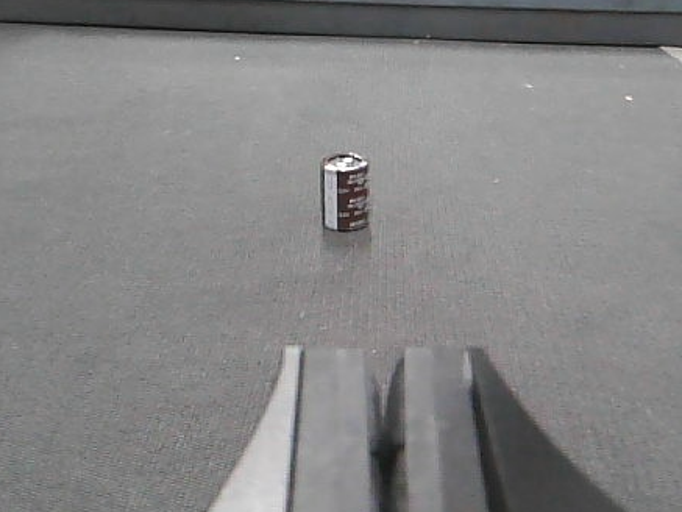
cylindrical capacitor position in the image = (345,191)
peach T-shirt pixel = Peach T-shirt not found.
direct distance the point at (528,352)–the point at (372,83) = 43.3 cm.
